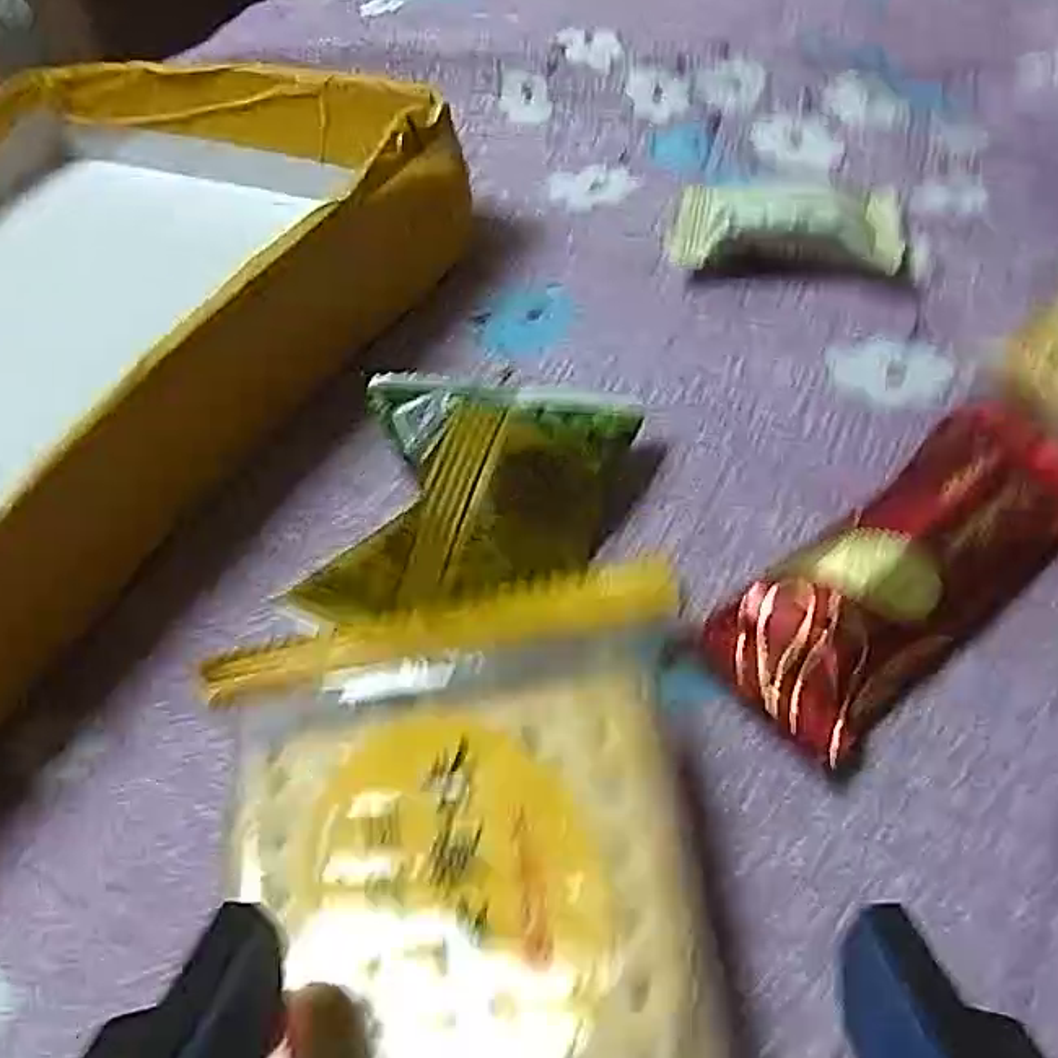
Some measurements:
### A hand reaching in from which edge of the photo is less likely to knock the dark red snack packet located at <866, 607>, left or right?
Left

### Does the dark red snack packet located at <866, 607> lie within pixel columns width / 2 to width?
Yes

